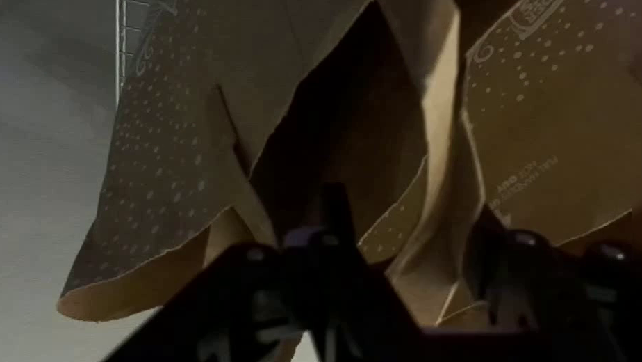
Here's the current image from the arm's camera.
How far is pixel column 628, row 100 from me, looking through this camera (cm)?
Estimated at 26.1 centimetres.
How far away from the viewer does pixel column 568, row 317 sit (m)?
It's about 0.092 metres away.
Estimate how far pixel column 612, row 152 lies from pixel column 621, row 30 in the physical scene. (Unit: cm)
I'd say 7.5 centimetres.
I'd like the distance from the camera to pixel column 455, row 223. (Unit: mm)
142 millimetres.
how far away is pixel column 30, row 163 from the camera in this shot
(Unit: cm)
Pixel column 30, row 163 sits about 70.6 centimetres away.
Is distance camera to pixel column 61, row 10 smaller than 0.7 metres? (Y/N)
N.
